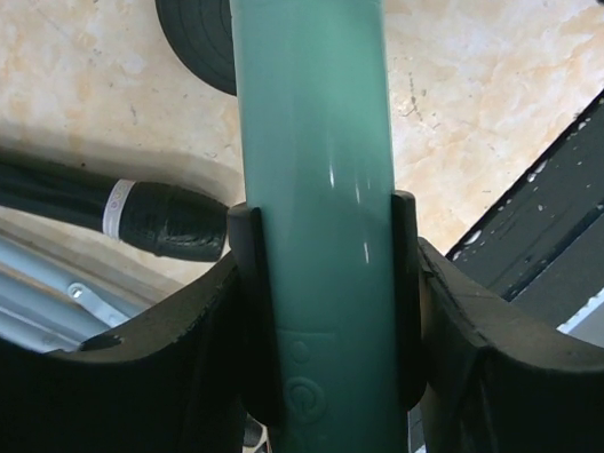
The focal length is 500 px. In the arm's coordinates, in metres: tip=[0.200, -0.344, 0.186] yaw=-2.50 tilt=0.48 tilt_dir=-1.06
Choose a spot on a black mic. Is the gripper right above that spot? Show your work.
Black mic: at (165, 219)
Spot straight below the gripper: (336, 249)
Gap right in the picture ≈ -0.091 m
Gap up in the picture ≈ -0.055 m (as if seen from straight overhead; perspective puts the point's pixel above the landing spot)
Picture right, in the arm's axes = (cos(yaw), sin(yaw)) = (cos(-2.50), sin(-2.50)) = (-0.801, -0.598)
Picture up, in the arm's axes = (-sin(yaw), cos(yaw)) = (0.598, -0.801)
Move = gap right × picture right + gap up × picture up = -0.091 × (-0.801, -0.598) + (-0.055) × (0.598, -0.801) = (0.040, 0.098) m
New position = tip + move = (0.200, -0.344) + (0.040, 0.098) = (0.240, -0.246) m
Distance to move = √(0.040² + 0.098²) = 0.106 m
Lined up (within 0.02 m)? 0.106 ≥ 0.02, so no
